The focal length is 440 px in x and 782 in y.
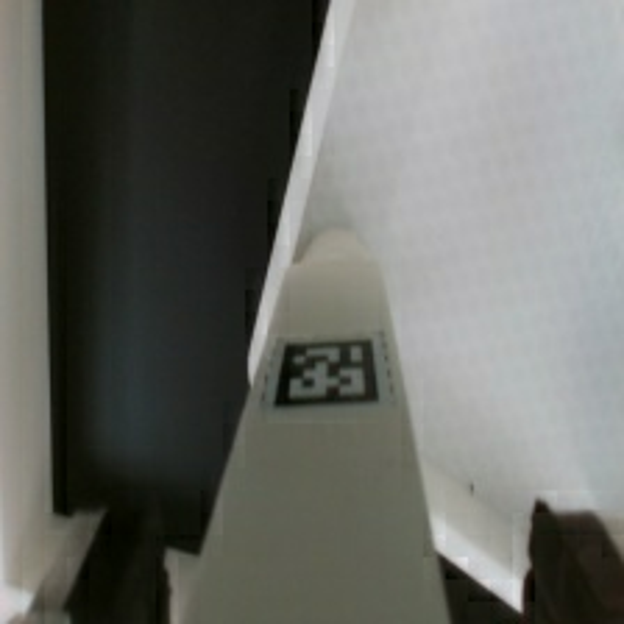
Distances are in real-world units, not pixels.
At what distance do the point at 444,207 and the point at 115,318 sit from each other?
13.5 cm

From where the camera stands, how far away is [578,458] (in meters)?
0.178

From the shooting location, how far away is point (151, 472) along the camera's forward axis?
193mm

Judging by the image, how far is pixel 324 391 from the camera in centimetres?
8.1

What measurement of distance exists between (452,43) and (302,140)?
0.186 ft

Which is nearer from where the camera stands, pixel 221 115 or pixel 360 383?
pixel 360 383

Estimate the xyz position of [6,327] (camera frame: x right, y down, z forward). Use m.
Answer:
(-0.114, 0.004, 0.163)

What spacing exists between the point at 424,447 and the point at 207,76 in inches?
4.68

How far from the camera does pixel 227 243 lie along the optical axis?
0.175 m

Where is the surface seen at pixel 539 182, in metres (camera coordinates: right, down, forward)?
(0.082, -0.026, 0.162)

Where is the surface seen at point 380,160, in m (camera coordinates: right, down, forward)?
(0.024, -0.031, 0.165)

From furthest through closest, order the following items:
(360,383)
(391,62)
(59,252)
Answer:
(59,252) → (391,62) → (360,383)

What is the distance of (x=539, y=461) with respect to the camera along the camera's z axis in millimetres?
179

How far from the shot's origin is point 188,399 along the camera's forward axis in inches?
7.36

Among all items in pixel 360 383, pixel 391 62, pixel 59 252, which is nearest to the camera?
pixel 360 383

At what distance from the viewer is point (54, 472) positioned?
0.641 ft

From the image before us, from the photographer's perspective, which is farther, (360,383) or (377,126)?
(377,126)

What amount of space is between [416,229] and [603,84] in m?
0.070

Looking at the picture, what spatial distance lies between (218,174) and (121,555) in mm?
110

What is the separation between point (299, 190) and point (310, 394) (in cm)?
8.1

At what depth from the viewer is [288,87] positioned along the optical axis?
0.163 meters

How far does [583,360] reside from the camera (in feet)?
0.563
